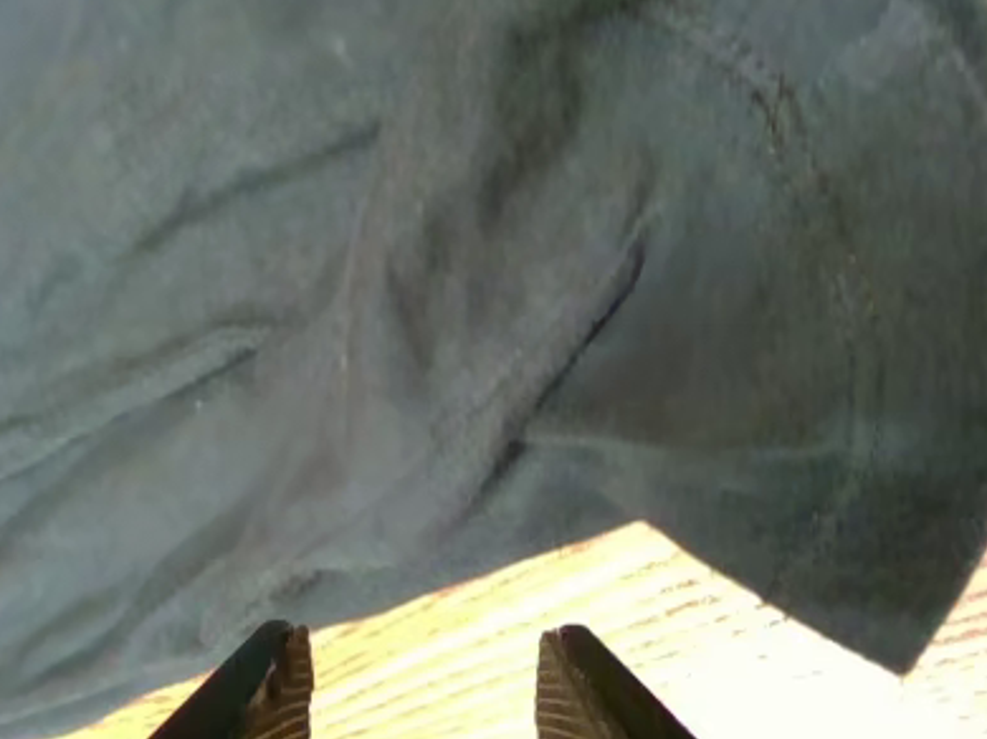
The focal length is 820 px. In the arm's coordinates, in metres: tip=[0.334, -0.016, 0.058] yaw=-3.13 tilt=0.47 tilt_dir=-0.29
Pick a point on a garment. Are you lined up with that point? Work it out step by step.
Garment: at (380, 246)
Spot straight below the gripper: (572, 466)
Offset right in the picture: about -0.040 m
Offset up in the picture: about 0.036 m
Picture right, in the arm's axes = (cos(yaw), sin(yaw)) = (cos(-3.13), sin(-3.13)) = (-1.000, -0.012)
Picture up, in the arm's axes = (-sin(yaw), cos(yaw)) = (0.012, -1.000)
Move = offset right * picture right + offset up * picture up = -0.040 * (-1.000, -0.012) + 0.036 * (0.012, -1.000) = (0.040, -0.036) m
Goal = tip + move = (0.334, -0.016) + (0.040, -0.036) = (0.374, -0.052) m
Length of the move = sqrt(0.040^2 + (-0.036)^2) = 0.054 m
Lined up (within 0.02 m)? 0.054 >= 0.02, so no
